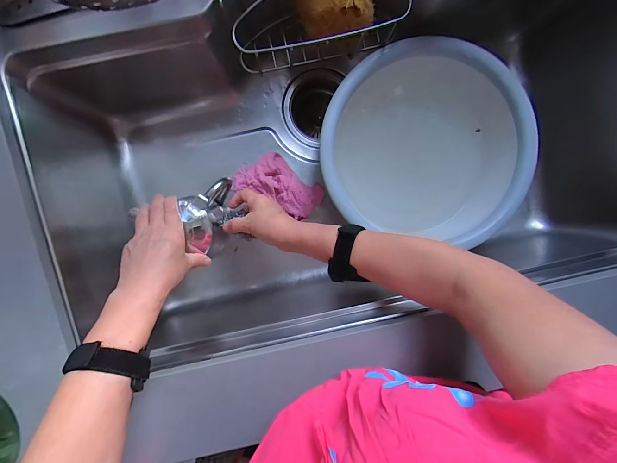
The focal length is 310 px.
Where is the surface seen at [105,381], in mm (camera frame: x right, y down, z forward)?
(-170, 126, 261)

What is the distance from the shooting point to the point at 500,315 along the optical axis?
0.238m

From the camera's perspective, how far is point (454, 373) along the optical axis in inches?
14.77

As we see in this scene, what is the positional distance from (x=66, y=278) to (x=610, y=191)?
0.784 meters

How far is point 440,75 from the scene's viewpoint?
561 mm

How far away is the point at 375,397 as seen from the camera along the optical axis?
9.58 inches

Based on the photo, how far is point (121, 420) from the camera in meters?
0.263

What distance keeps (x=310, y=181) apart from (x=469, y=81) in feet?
1.040

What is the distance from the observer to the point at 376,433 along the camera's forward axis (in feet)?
0.681

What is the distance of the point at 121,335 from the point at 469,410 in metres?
0.299

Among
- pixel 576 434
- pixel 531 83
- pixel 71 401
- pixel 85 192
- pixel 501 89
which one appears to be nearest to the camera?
pixel 576 434

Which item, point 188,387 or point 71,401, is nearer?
point 71,401

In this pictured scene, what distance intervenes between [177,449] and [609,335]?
0.525 metres

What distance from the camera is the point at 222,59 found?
0.468 meters

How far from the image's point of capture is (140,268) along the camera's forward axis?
34.4cm

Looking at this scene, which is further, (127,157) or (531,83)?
(531,83)

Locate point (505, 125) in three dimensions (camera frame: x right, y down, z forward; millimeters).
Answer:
(316, -170, 501)

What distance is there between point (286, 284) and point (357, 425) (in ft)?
1.181

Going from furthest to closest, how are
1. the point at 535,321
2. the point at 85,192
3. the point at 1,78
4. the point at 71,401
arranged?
the point at 85,192 > the point at 1,78 > the point at 71,401 > the point at 535,321

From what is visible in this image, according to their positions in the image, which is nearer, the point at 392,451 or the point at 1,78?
the point at 392,451

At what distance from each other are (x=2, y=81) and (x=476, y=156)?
2.220 ft

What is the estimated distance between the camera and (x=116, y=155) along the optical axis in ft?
1.728

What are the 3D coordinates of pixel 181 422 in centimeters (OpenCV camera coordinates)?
(-18.9, 28.4, 46.5)
